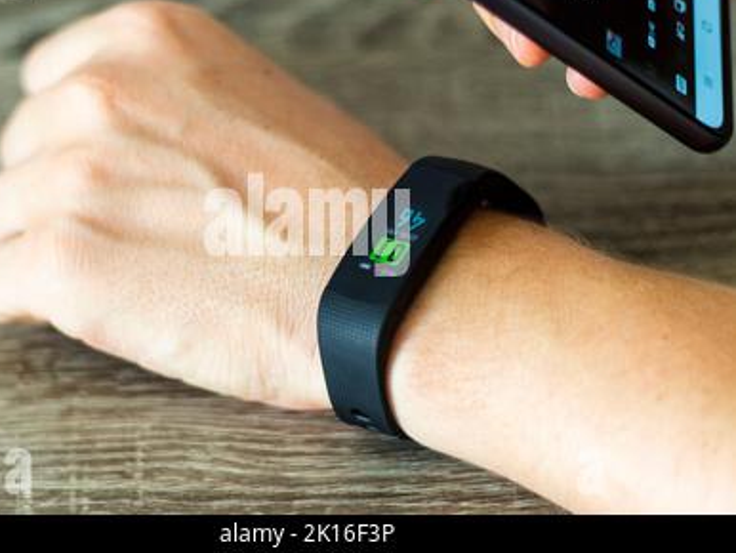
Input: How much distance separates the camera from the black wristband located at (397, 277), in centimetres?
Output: 47.8 centimetres, roughly.
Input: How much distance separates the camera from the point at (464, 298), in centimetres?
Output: 48.2 centimetres, roughly.
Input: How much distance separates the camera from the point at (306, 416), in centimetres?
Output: 50.1 centimetres, roughly.
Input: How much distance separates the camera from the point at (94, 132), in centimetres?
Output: 54.2 centimetres, roughly.
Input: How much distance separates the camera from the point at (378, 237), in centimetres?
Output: 48.4 centimetres, roughly.
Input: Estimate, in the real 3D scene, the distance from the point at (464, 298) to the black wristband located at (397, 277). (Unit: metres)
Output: 0.017 metres
